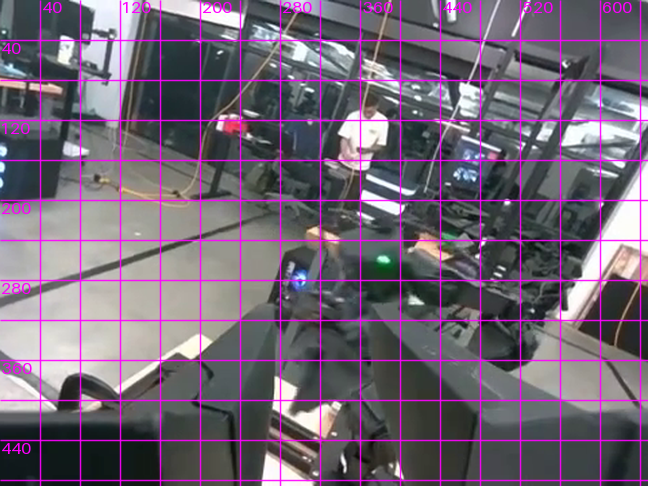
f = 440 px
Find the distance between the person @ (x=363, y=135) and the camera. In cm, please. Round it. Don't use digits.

three hundred eighty-seven centimetres

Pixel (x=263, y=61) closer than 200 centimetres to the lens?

no

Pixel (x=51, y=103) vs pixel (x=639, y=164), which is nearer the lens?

pixel (x=51, y=103)

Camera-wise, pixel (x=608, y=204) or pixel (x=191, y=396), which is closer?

pixel (x=191, y=396)

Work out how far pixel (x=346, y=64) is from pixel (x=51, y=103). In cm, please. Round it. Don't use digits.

two hundred eighty-four centimetres

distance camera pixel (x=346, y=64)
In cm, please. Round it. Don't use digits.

four hundred sixty-three centimetres

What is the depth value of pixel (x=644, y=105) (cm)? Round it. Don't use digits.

four hundred six centimetres

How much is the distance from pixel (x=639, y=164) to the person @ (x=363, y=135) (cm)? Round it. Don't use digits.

two hundred forty-eight centimetres

